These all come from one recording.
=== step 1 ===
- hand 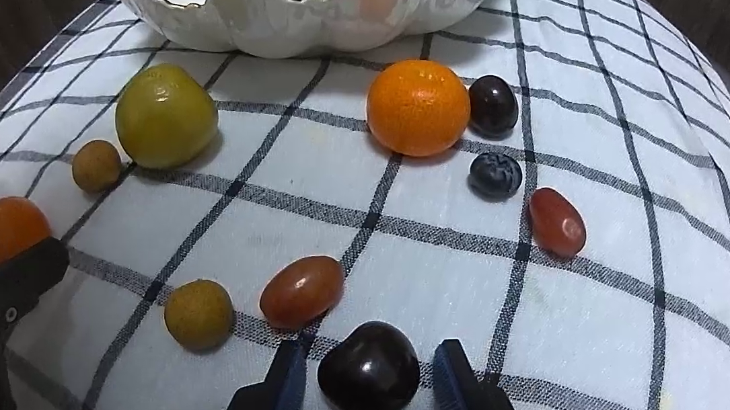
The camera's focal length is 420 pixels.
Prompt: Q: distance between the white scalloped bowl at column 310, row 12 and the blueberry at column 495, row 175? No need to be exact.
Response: ~11 centimeters

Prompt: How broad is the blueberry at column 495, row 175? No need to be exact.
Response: ~2 centimeters

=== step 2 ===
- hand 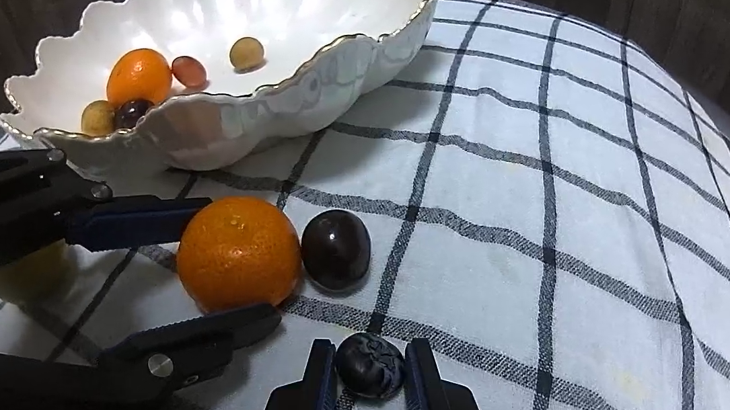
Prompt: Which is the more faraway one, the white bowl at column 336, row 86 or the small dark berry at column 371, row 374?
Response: the white bowl

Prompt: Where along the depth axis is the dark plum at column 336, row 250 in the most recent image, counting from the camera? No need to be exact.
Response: ~14 centimeters

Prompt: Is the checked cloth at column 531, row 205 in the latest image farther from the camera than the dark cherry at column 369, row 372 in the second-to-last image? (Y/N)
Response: Y

